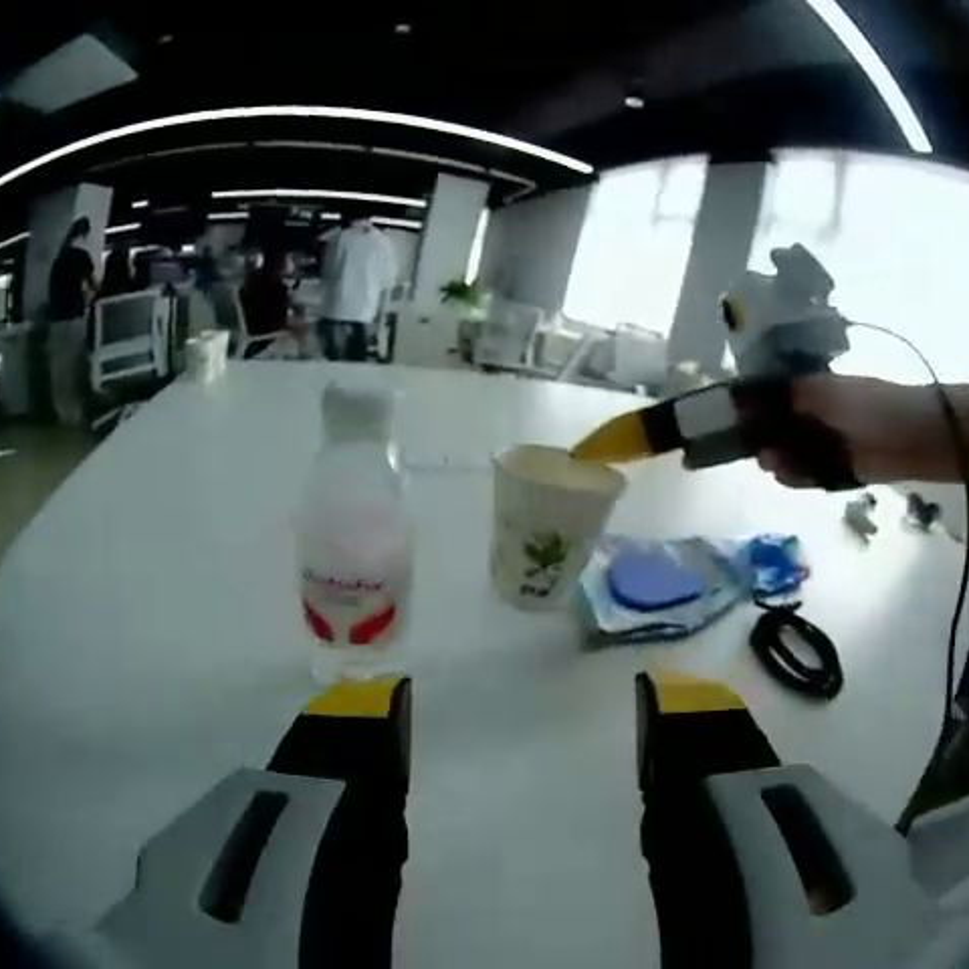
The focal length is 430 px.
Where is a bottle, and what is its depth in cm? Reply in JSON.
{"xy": [356, 523], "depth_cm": 15.6}
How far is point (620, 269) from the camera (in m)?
3.561
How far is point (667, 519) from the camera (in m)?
0.524
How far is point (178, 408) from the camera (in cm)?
53.2
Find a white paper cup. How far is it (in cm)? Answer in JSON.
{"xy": [554, 499], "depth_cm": 19.7}
